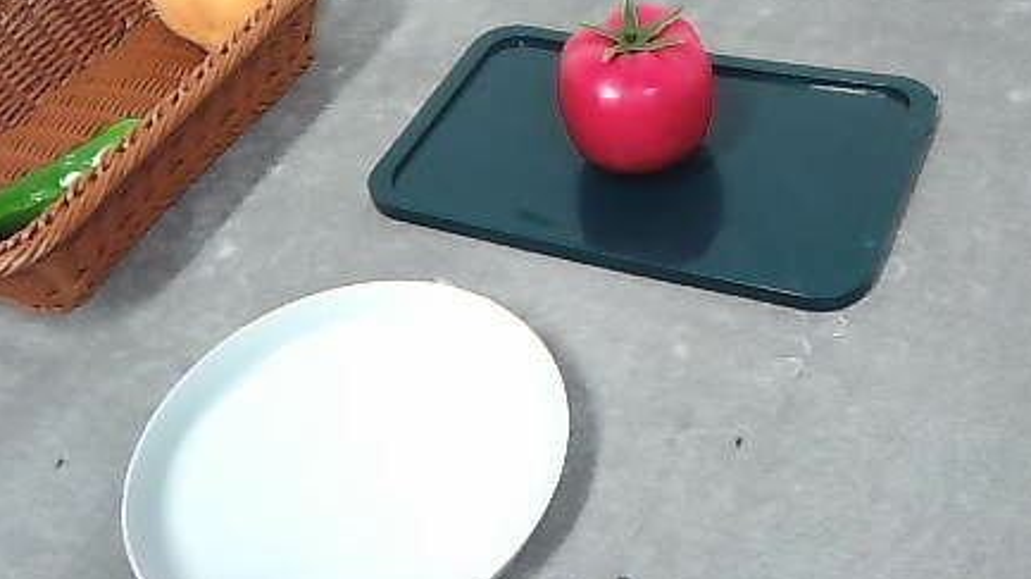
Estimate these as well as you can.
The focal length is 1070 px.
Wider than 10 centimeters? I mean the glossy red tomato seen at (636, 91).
no
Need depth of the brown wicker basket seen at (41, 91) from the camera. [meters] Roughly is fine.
That's 0.65 meters.
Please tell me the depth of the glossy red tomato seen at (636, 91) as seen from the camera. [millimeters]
Approximately 498 millimeters.
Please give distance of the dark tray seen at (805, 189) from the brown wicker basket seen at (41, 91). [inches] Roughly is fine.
It's about 18 inches.
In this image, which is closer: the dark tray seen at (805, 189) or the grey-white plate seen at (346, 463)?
The grey-white plate, by the look of it.
